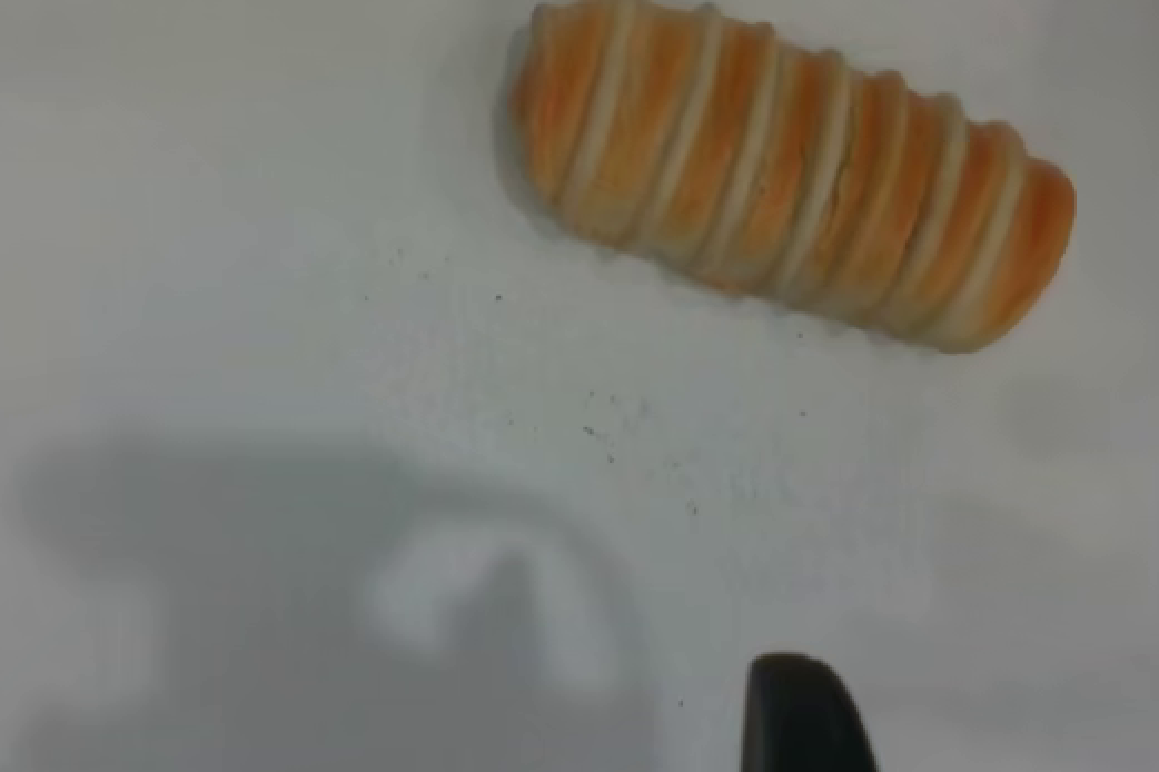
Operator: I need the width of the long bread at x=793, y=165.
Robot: 0.059 m
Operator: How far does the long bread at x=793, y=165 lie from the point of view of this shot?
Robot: 0.300 m
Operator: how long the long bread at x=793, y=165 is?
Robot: 0.134 m
